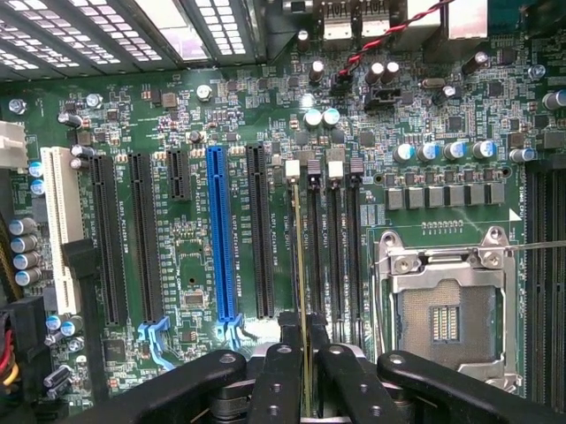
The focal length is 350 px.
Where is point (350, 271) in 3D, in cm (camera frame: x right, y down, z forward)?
(3.6, 2.9, 18.3)

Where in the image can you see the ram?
(301,264)

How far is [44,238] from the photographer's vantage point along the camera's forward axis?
0.187 meters

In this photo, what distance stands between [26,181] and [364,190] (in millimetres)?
181

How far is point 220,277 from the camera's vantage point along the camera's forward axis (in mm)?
177

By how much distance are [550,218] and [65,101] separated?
0.261 metres

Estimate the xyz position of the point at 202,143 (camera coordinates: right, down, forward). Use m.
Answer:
(-0.041, -0.038, 0.181)

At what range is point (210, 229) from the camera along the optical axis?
0.185m

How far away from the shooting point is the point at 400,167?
180 mm

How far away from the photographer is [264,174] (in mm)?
178

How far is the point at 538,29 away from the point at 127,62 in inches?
7.90

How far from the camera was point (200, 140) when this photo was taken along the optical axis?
0.181 meters

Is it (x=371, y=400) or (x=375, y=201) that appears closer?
(x=371, y=400)

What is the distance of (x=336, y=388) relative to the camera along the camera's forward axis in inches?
3.47

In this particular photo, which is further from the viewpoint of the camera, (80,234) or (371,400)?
(80,234)

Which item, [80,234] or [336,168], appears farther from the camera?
[80,234]

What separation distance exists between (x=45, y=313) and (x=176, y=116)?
12.9 cm

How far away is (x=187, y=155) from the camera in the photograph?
0.589ft
